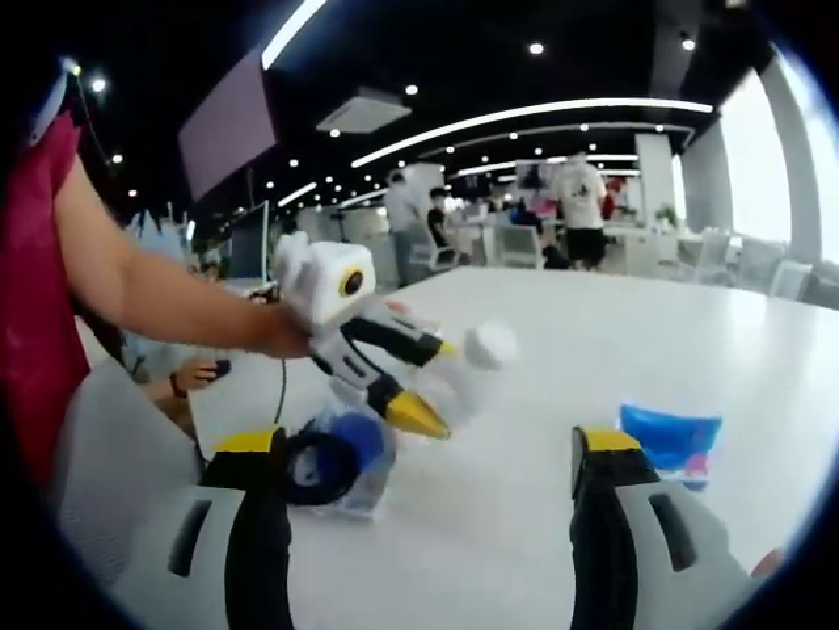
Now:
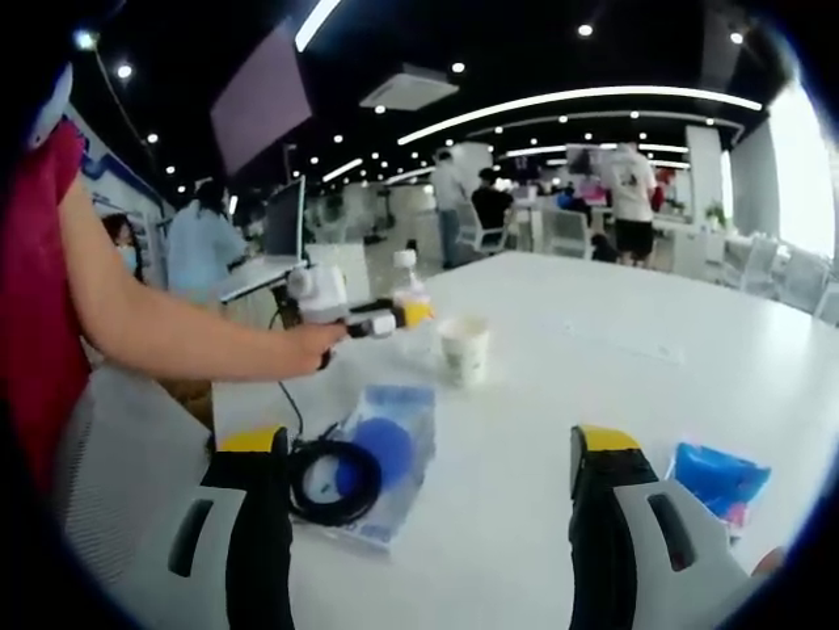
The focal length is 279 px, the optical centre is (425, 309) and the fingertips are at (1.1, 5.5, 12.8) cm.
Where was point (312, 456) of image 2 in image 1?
[295, 448]
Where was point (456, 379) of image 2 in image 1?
[422, 376]
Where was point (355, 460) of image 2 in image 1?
[334, 448]
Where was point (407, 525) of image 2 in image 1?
[386, 499]
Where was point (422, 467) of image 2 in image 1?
[394, 448]
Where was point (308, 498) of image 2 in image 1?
[296, 483]
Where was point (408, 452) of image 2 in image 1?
[381, 437]
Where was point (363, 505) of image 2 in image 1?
[344, 486]
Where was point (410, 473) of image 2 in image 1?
[384, 453]
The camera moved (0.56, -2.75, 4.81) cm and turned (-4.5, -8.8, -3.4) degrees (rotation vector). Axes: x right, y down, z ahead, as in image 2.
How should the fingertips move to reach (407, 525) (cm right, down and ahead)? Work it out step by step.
In image 1: (386, 499)
Lens distortion: too large to triangulate
Depth ≈ 18.9 cm
Right of the camera ≈ -1.6 cm
Down from the camera ≈ 19.0 cm
Offset = (right, down, depth) - fingertips = (-1.6, 19.0, 18.9) - (1.1, 5.5, 12.8) = (-2.7, 13.5, 6.1) cm
If I closed now, would that point be between the fingertips? no
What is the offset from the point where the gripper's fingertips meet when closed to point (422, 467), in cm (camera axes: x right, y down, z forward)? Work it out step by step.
In image 1: (394, 448)
Lens distortion: too large to triangulate
Depth ≈ 24.2 cm
Right of the camera ≈ -0.3 cm
Down from the camera ≈ 15.6 cm
Offset = (right, down, depth) - fingertips = (-0.3, 15.6, 24.2) - (1.1, 5.5, 12.8) = (-1.4, 10.1, 11.4) cm
If I closed now, would that point be between the fingertips? no
